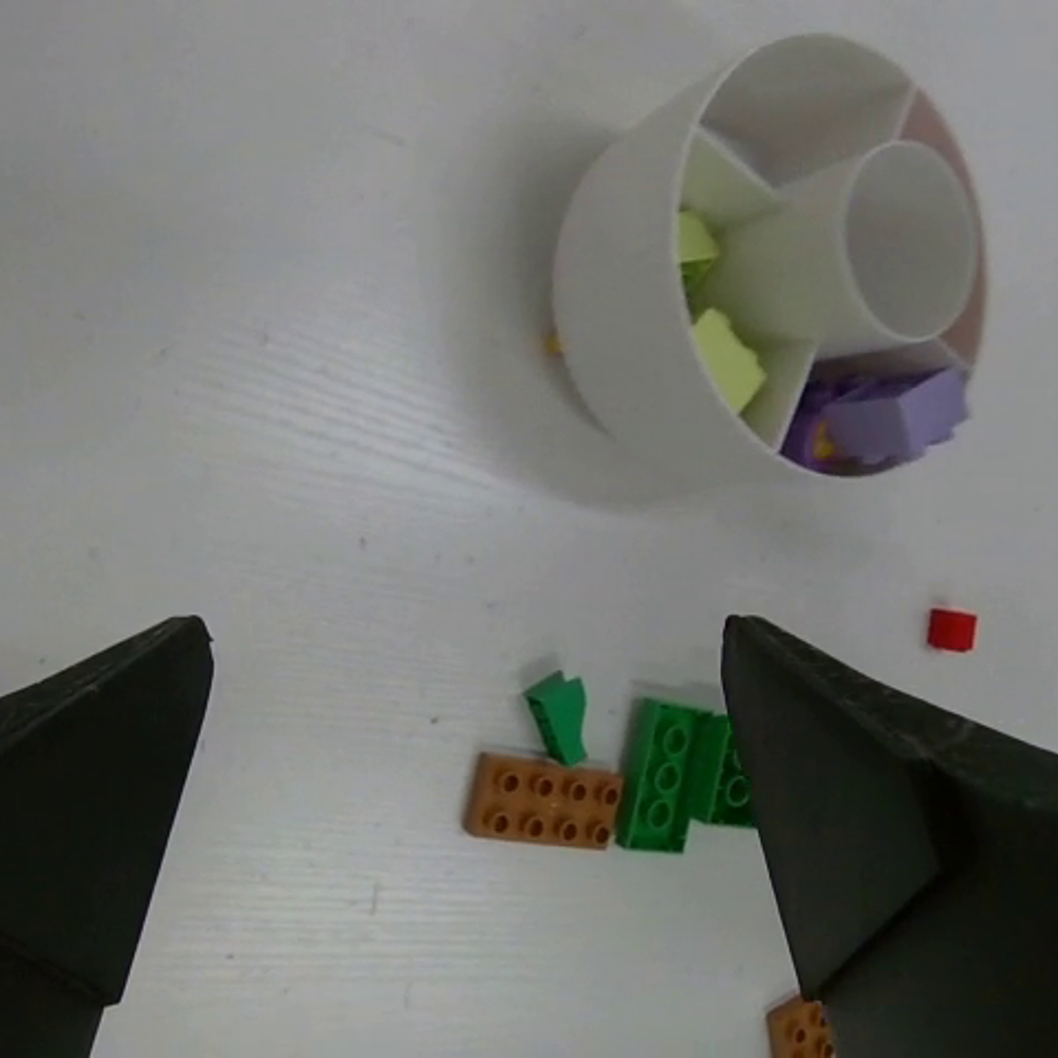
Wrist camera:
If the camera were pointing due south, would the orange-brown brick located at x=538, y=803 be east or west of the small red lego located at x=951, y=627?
east

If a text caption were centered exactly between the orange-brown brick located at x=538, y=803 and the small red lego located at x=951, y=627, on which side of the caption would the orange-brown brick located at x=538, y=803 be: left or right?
left

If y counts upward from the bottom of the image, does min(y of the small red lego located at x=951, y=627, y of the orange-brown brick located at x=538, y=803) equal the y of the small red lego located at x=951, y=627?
no

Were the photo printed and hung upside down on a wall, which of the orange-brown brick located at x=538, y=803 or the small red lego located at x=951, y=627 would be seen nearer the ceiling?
the orange-brown brick

